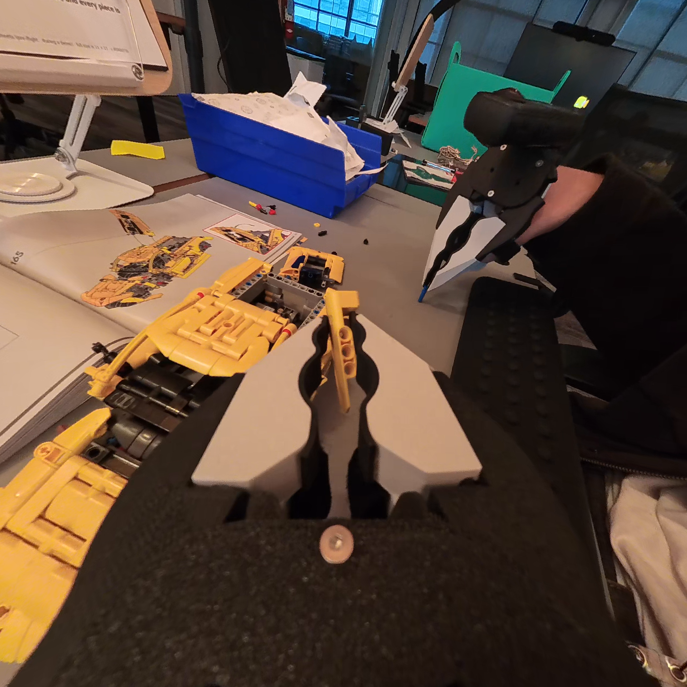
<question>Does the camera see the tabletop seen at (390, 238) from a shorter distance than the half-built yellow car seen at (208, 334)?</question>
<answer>No</answer>
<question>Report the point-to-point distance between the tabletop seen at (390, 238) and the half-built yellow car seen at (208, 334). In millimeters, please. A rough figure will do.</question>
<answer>About 391 mm</answer>
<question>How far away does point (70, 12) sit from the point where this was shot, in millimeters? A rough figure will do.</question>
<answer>About 269 mm</answer>
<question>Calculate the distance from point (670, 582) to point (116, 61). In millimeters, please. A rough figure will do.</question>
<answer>About 643 mm</answer>
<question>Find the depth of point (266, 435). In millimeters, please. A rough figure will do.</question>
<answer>About 73 mm</answer>
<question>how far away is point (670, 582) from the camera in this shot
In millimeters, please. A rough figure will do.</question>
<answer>About 187 mm</answer>
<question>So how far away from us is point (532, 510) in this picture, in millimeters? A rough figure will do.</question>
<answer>About 58 mm</answer>
